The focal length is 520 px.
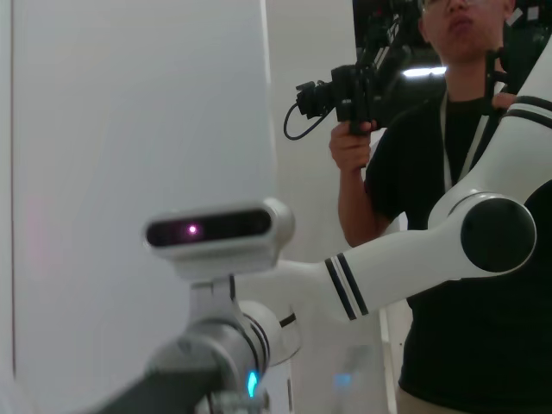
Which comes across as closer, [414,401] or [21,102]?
[21,102]

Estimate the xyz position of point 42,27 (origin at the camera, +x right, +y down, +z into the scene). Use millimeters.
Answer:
(-344, -276, 804)

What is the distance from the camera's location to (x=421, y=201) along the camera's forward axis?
1007mm

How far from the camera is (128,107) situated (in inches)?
30.78

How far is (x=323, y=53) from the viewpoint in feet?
5.888

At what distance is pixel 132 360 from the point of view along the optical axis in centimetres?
74.1

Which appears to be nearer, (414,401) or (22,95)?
(22,95)

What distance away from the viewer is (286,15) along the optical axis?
181.8cm

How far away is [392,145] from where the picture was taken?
1048 mm

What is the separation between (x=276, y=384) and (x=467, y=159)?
52.1cm

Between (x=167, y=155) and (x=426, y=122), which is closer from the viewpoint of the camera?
(x=167, y=155)

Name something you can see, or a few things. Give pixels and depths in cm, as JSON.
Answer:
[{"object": "person", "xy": [448, 172], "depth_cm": 97.4}]

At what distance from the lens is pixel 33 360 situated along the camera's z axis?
0.740 m

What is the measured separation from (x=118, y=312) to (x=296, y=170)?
1.091 m

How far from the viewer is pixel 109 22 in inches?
31.42

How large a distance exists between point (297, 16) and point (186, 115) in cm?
118.4

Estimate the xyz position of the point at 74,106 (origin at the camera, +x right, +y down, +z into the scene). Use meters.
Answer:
(-0.290, -0.153, 0.786)

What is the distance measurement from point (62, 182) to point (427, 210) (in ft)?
2.111
